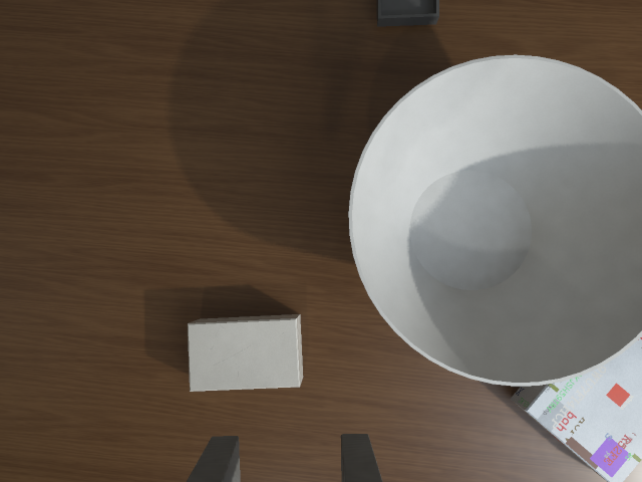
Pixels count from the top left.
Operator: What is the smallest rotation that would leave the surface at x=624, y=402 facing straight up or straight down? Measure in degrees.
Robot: 0°
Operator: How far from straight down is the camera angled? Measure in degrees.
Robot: 4°
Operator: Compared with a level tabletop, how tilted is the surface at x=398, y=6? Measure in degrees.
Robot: 0°
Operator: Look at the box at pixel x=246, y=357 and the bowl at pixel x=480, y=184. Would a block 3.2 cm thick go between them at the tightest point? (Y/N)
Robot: Y
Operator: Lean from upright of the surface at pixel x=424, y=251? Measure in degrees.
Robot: 90°
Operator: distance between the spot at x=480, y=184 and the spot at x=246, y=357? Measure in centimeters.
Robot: 18.3 cm
